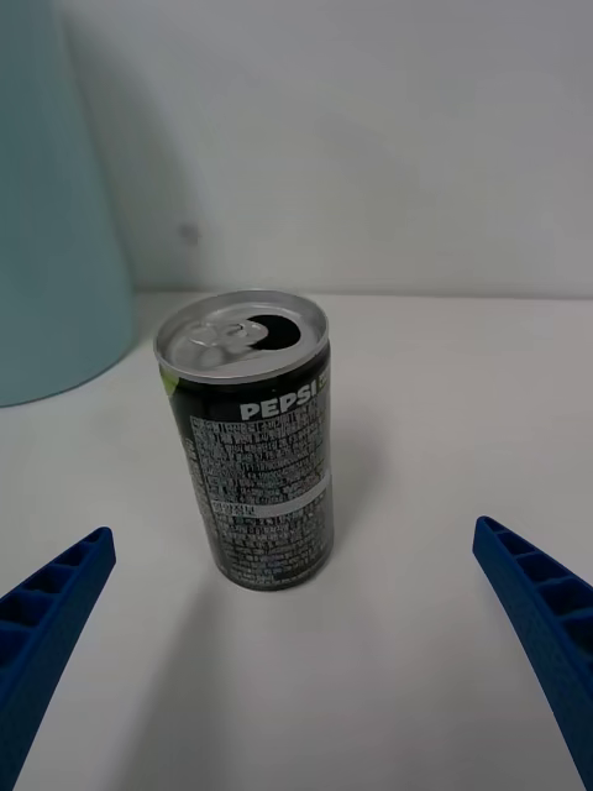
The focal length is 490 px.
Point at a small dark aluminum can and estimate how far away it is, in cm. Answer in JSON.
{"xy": [251, 436], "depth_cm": 13.9}
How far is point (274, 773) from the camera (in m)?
0.14
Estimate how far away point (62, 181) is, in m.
0.27
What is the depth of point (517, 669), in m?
0.16
